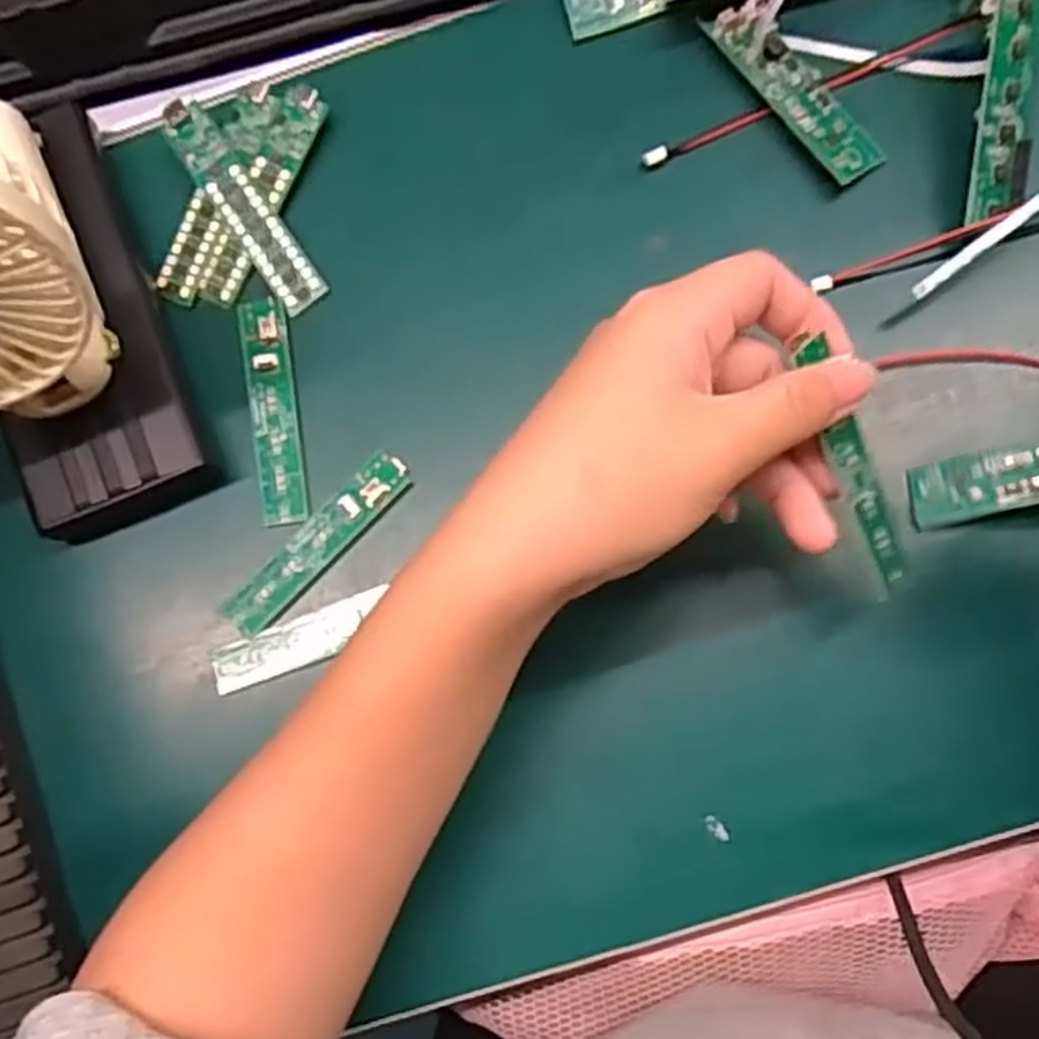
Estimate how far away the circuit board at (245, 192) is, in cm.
34.1
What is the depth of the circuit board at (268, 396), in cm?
34.0
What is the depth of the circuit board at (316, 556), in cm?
33.5
